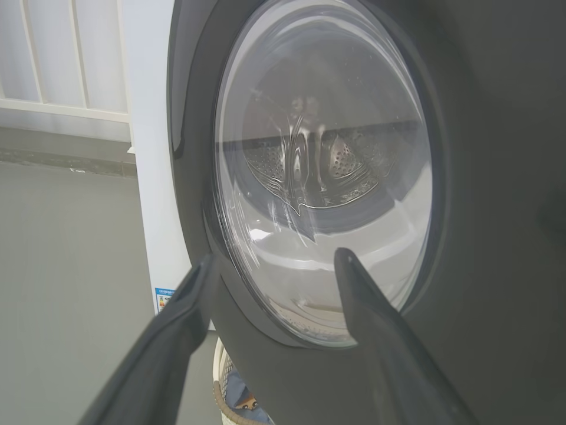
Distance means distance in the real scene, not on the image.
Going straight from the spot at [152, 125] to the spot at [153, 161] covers 0.055 m.
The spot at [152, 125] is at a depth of 0.425 m.
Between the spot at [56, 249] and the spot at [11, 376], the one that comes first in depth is the spot at [11, 376].
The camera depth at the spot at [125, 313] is 0.676 m.
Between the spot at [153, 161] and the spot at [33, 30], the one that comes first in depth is the spot at [153, 161].
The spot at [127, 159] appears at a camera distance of 1.250 m.
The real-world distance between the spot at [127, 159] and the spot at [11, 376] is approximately 0.919 m.
